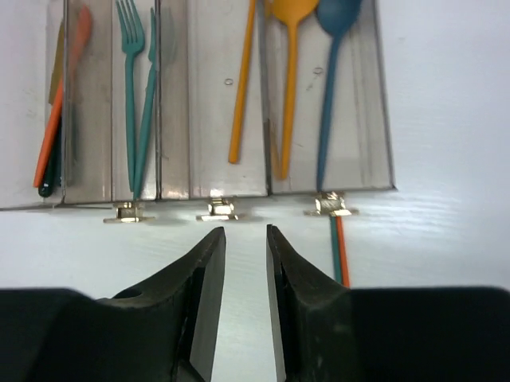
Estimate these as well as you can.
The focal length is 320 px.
Operator: Where is the orange stick at (84, 29) left-right relative to the gripper fingers, and how far? Report lengths in mm.
Robot: Left: 160 millimetres.
Operator: In the direction the gripper is pointing, how far off is the blue spoon at (337, 15)? Report lengths in mm.
Robot: Around 183 millimetres.
Operator: What is the projected distance from the fingertips to the yellow spoon at (289, 11) along the approach direction? Report lengths in mm.
Robot: Around 199 millimetres.
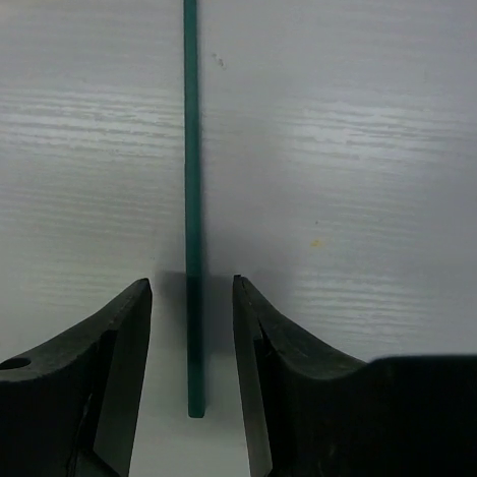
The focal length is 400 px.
Operator: In the direction the gripper is pointing, how far off is the teal stick at (190, 32)? Report lengths in mm.
Robot: Around 65 millimetres.
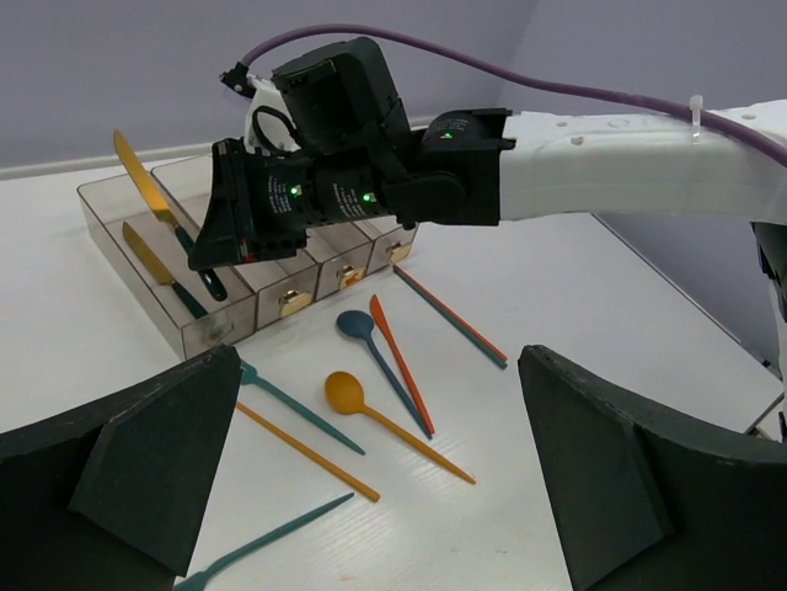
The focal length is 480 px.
Operator: In the direction the gripper is pointing, how far off is the orange spoon at (342, 388)? Report lengths in mm.
Robot: Around 154 millimetres.
